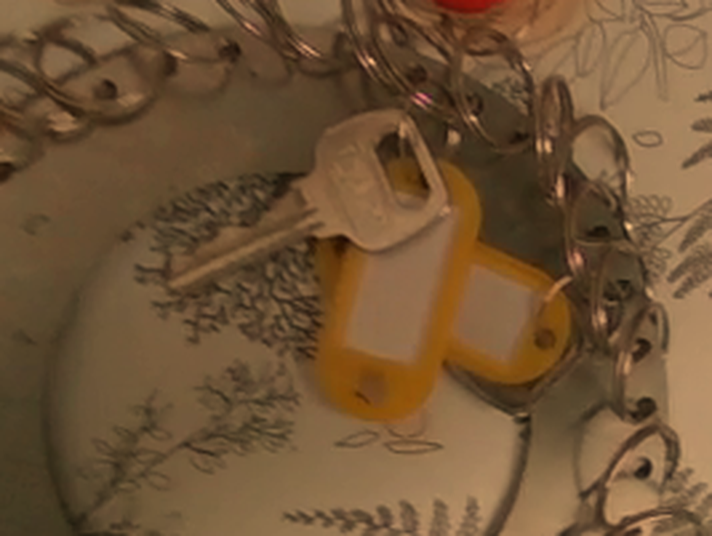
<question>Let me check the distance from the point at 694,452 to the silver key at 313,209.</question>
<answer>8.6 centimeters</answer>
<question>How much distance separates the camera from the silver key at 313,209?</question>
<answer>19.2 centimeters</answer>
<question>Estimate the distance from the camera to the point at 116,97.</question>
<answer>19.8 centimeters</answer>
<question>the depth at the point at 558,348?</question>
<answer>18.6 centimeters</answer>
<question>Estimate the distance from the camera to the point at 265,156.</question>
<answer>19.8 centimeters</answer>
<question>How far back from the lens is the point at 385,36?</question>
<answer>20.4 centimeters</answer>
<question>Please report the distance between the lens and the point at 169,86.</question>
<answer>19.9 centimeters</answer>
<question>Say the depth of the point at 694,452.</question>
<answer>19.3 centimeters</answer>
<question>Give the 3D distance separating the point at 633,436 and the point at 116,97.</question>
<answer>11.4 centimeters</answer>
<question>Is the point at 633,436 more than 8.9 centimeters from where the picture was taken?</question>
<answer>yes</answer>
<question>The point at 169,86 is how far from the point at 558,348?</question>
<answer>8.6 centimeters</answer>
